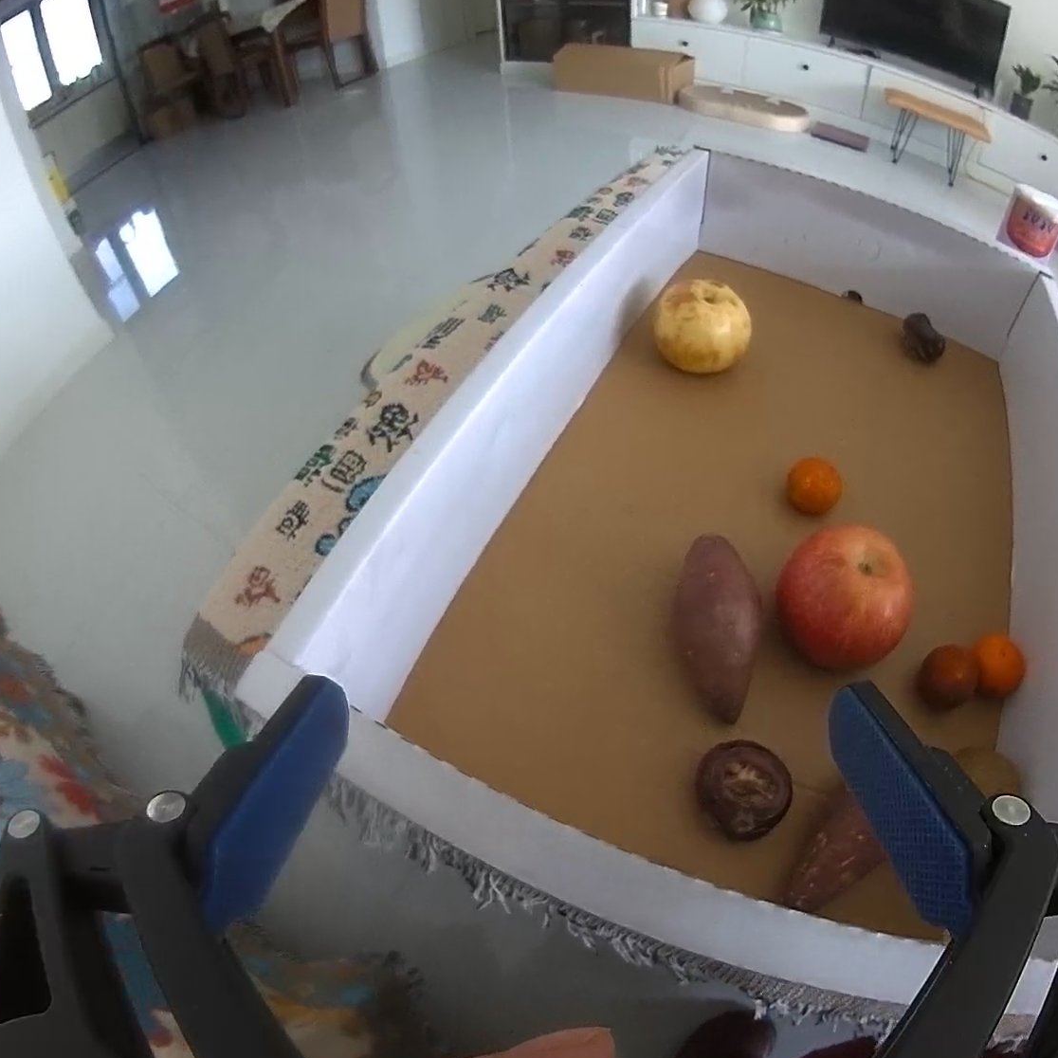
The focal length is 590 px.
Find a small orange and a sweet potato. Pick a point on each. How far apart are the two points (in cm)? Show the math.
Small orange: at (814, 486), depth ≈ 29.7 cm
Sweet potato: at (718, 625), depth ≈ 24.2 cm
Difference in the image plane ≈ 9.1 cm
Depth difference = 29.7 − 24.2 = 5.5 cm
Straight-line distance = √(difference in the image plane² + depth difference²) = √(9.1² + 5.5²) = 10.6 cm
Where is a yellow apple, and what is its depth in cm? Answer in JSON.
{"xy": [702, 327], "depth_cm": 33.8}
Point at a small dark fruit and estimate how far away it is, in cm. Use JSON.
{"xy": [921, 336], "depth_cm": 37.2}
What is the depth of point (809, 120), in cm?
202.6
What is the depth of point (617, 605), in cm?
28.2
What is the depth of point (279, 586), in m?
0.29
